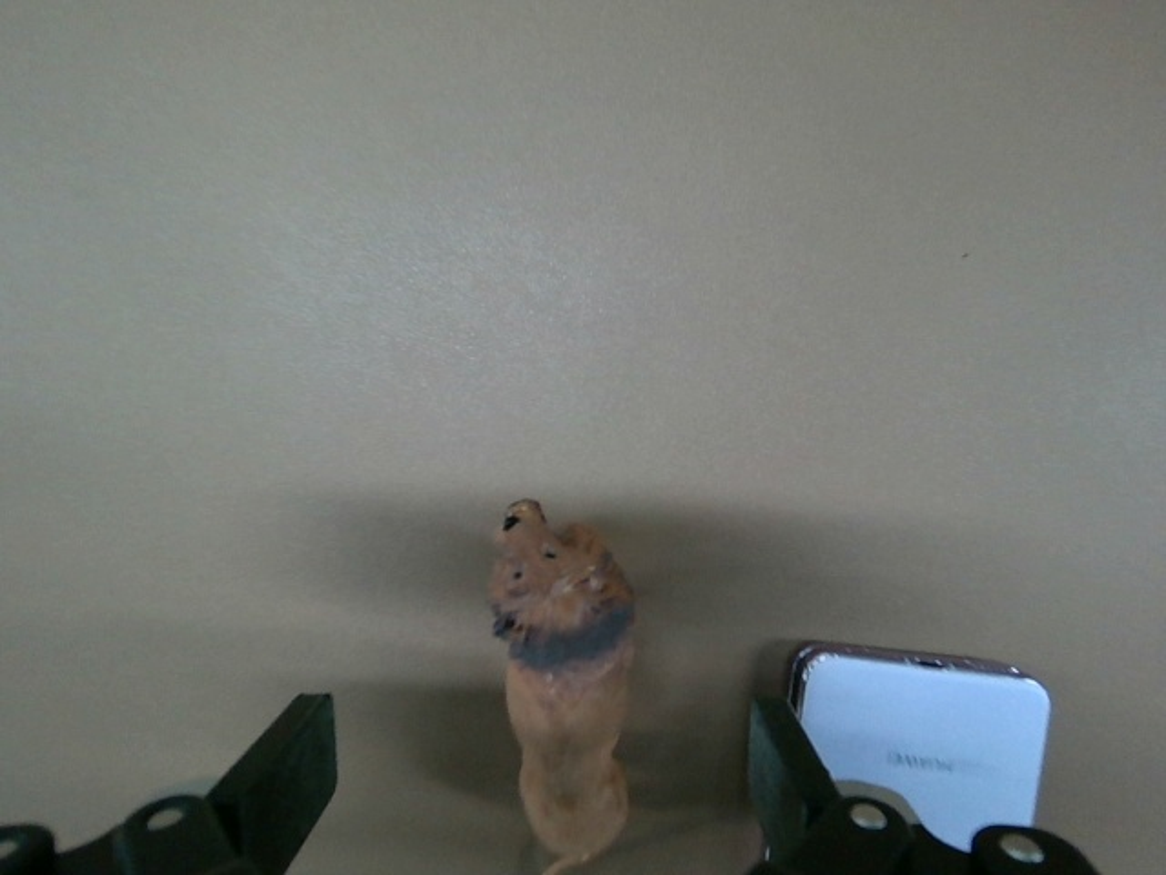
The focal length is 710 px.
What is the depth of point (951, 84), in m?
0.214
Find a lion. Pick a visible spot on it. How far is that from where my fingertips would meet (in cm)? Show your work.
Where the fingertips would meet: at (544, 712), depth: about 16.4 cm
Lion: at (558, 702), depth: about 17.0 cm
Ahead = object depth - fingertip depth = 17.0 - 16.4 = 0.6 cm
Right of the fingertips: about 0.3 cm
Down from the fingertips: about 0.0 cm
Straight-line distance = sqrt(ahead^2 + right^2 + down^2) = sqrt(0.6^2 + 0.3^2 + 0.0^2) = 0.7 cm
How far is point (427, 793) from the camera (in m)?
0.220
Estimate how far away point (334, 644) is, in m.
0.217
